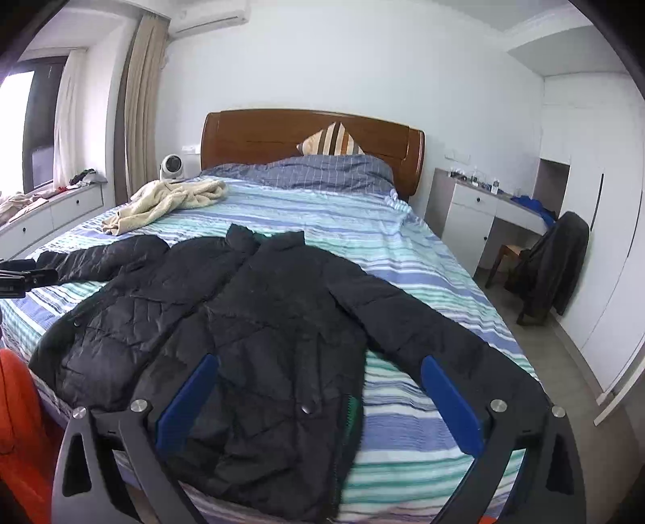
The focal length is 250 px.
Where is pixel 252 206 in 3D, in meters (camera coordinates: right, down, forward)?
(-0.305, -0.309, 1.006)

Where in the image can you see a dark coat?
[552, 262]

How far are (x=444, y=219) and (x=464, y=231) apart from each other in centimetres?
18.8

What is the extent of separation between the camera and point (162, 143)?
1.754m

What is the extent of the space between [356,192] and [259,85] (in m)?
1.261

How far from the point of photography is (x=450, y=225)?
5.298 feet

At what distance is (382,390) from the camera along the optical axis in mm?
300

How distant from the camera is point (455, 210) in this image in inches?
61.30

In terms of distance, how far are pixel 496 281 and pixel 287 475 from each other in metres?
2.343

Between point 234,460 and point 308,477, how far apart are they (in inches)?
2.77

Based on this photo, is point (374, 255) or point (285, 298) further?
point (374, 255)

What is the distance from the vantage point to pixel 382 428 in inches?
9.72

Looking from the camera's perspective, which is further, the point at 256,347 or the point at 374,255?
the point at 374,255

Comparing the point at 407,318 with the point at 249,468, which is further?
the point at 407,318

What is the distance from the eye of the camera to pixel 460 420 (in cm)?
7.1

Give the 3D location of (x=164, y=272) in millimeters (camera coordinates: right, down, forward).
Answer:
(-325, -13, 434)

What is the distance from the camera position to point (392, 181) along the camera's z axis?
5.304 feet

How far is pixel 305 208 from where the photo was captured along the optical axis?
105.6cm
